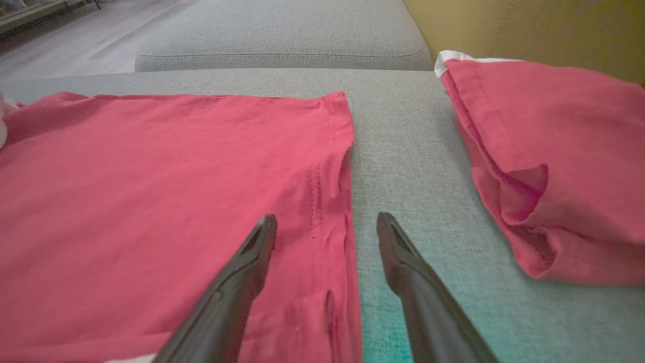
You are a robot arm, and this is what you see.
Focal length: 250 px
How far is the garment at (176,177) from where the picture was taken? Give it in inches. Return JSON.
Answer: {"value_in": 5.5}
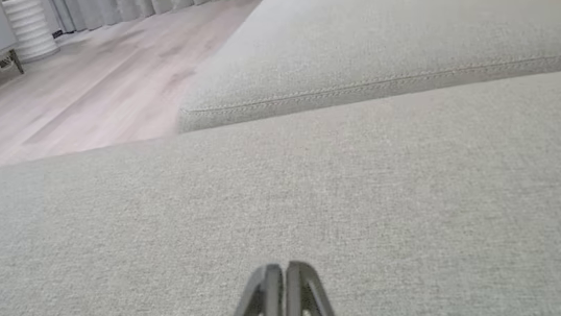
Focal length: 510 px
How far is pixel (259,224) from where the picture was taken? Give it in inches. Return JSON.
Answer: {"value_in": 10.6}
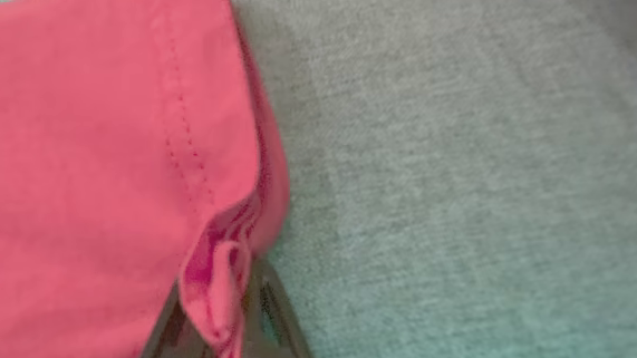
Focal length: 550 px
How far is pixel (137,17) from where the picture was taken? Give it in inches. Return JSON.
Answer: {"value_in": 4.7}
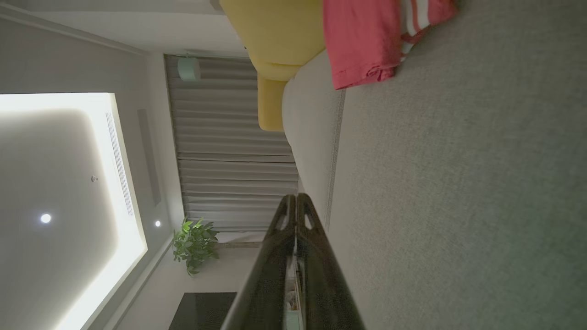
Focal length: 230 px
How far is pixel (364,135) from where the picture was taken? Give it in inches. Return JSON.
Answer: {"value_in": 10.4}
